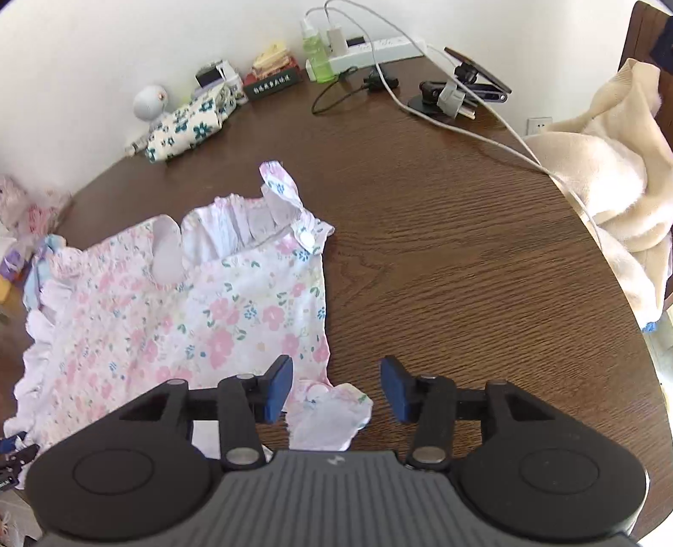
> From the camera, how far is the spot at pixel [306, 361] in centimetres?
20 centimeters from the camera.
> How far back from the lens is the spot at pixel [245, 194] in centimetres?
Its depth is about 33 centimeters.
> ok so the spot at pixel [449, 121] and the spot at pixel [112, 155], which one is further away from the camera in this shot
I'd go with the spot at pixel [112, 155].
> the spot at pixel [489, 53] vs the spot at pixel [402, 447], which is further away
The spot at pixel [489, 53] is the more distant one.
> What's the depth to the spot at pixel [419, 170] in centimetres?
It's 27 centimeters away.
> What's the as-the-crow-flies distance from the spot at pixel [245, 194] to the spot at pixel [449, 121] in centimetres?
~24 centimeters
